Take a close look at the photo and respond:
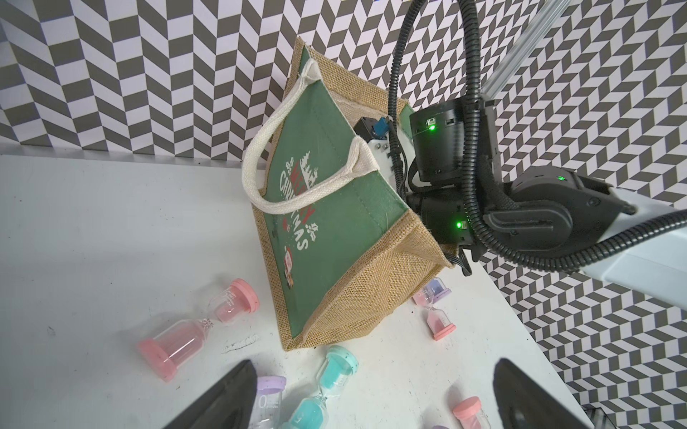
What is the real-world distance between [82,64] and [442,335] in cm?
58.2

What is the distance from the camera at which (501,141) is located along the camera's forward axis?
647 mm

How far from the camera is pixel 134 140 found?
33.9cm

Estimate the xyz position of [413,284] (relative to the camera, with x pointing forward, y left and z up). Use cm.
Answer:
(28.2, -6.9, -6.9)

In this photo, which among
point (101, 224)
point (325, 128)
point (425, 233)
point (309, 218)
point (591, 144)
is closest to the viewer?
point (425, 233)

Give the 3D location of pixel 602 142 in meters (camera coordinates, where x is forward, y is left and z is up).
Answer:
(0.501, -0.518, 0.158)

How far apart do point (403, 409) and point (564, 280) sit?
512 millimetres

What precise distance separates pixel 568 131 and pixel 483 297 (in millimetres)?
402

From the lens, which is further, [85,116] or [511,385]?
[85,116]

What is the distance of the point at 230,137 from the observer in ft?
1.322

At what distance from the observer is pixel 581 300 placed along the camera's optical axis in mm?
550

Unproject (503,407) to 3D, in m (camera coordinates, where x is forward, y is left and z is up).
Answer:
(0.079, -0.049, -0.058)

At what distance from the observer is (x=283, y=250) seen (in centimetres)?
31.7

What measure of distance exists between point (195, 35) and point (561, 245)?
43.1 cm

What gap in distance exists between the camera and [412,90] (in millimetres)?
528

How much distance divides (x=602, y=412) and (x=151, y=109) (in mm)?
1010

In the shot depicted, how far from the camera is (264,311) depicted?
30.8cm

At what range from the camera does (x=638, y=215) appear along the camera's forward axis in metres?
0.164

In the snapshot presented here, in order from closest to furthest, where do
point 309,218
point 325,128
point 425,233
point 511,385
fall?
1. point 511,385
2. point 425,233
3. point 325,128
4. point 309,218

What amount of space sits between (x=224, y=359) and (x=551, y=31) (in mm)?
846

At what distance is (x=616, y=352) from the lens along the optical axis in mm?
513

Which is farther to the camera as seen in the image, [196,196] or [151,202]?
[196,196]
